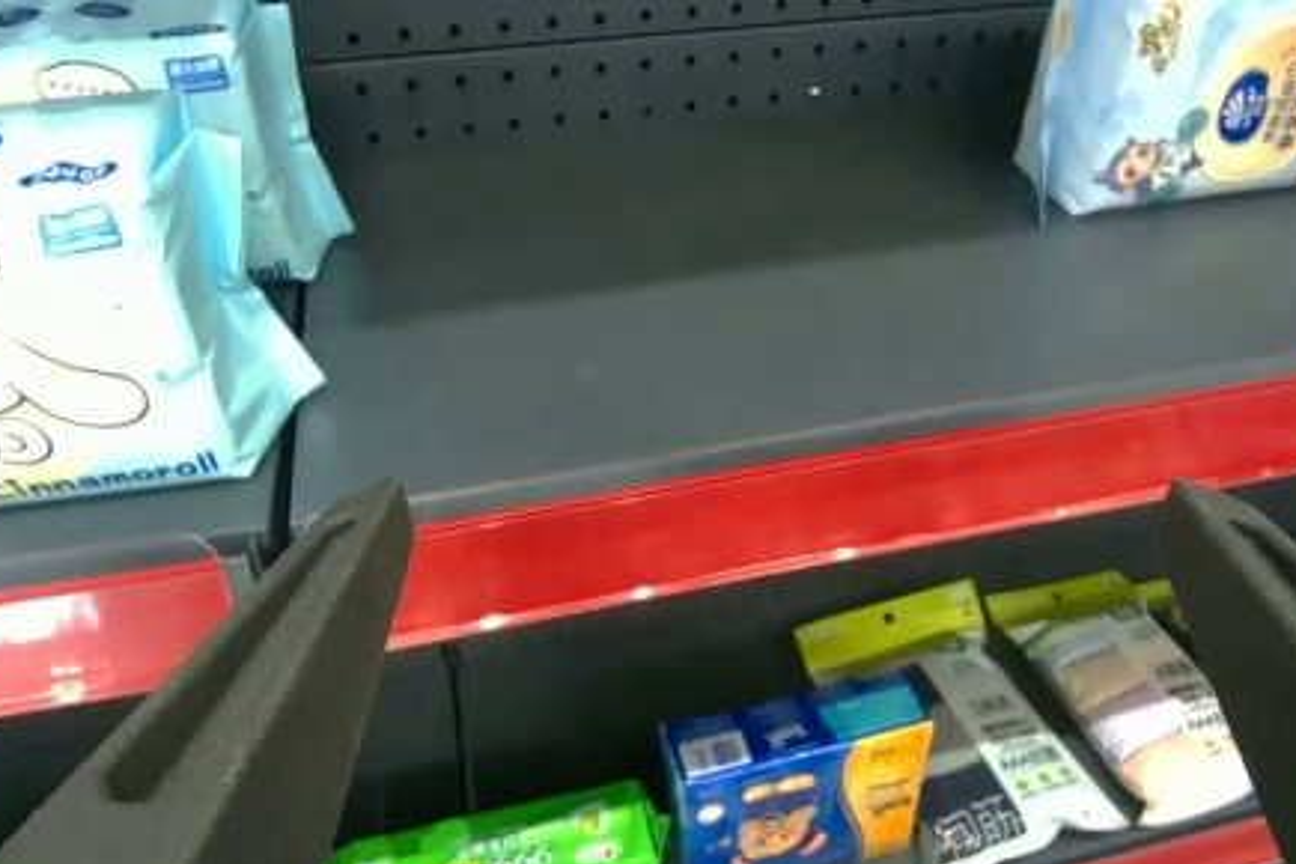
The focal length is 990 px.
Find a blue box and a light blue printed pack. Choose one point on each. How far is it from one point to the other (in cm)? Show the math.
Blue box: pixel (793, 770), depth: about 57.7 cm
Light blue printed pack: pixel (1205, 99), depth: about 45.1 cm
Gap across the image: about 38.1 cm
Depth gap = 57.7 - 45.1 = 12.6 cm
Straight-line distance = sqrt(gap across the image^2 + depth gap^2) = sqrt(38.1^2 + 12.6^2) = 40.1 cm
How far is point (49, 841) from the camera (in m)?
0.077
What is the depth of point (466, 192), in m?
0.506
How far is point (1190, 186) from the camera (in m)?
0.479
